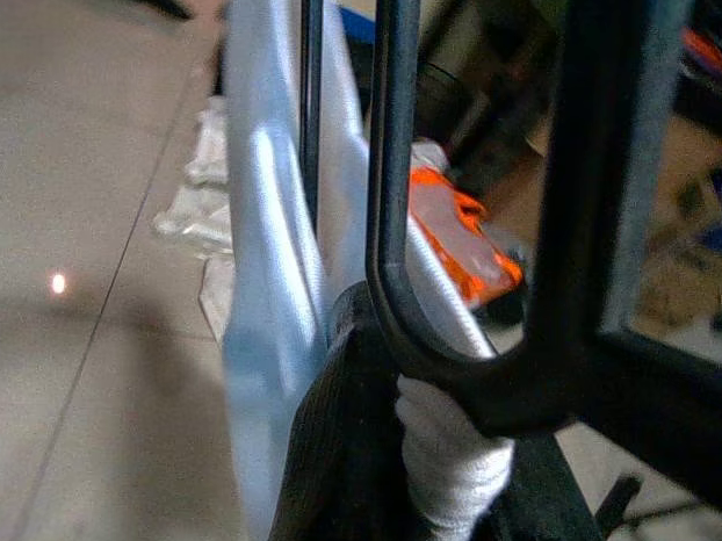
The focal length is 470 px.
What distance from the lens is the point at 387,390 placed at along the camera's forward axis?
6.7 centimetres

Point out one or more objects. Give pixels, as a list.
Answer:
- black hanger (389, 197)

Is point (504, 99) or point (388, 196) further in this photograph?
point (504, 99)

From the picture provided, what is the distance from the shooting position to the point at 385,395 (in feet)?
0.22

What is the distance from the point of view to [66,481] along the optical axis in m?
0.69

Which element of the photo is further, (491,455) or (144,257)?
(144,257)

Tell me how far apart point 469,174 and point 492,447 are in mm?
1151

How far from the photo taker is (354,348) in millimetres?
72

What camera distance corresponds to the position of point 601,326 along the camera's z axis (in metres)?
0.05

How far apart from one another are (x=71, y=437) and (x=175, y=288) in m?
0.32

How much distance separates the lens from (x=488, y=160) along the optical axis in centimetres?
111.5

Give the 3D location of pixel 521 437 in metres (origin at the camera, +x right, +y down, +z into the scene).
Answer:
(0.021, 0.021, 0.060)

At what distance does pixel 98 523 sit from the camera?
680mm

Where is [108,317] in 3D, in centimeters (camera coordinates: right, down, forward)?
(-46.3, 8.6, 85.4)

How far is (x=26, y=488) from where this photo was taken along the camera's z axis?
2.201ft

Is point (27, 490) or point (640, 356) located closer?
point (640, 356)

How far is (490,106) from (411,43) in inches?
43.29

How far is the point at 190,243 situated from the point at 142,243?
0.10 m
